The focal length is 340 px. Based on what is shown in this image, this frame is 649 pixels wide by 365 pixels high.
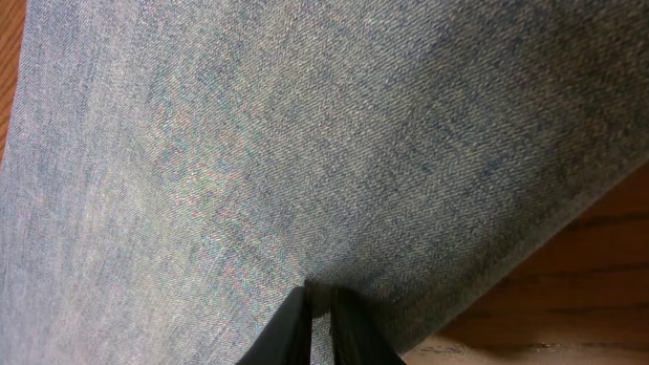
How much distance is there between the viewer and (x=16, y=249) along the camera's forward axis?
0.652 ft

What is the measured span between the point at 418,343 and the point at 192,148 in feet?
0.28

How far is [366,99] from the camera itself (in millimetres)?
77

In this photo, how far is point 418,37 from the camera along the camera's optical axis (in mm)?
68

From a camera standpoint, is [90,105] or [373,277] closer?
[373,277]

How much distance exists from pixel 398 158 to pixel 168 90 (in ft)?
0.25

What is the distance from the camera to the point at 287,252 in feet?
0.32

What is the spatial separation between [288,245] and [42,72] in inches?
5.35

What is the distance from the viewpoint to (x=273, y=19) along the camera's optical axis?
83 mm

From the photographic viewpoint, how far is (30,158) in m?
0.16

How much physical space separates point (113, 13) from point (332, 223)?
0.332 feet

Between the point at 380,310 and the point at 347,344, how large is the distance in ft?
0.08

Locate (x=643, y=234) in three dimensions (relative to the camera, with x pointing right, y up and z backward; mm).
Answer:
(58, -10, -62)

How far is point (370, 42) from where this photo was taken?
0.239 ft

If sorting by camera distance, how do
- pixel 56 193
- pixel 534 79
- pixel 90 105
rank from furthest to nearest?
pixel 56 193
pixel 90 105
pixel 534 79

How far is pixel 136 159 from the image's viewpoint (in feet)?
0.40

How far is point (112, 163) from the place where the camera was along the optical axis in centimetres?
13.1

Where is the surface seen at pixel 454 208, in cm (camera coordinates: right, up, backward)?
(2.8, -0.5, -7.3)

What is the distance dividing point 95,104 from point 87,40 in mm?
23

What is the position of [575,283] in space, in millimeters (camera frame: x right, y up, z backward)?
(51, -21, -69)

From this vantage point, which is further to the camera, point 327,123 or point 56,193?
point 56,193

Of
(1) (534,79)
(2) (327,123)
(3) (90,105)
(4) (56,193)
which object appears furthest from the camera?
(4) (56,193)

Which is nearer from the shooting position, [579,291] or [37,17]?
[579,291]
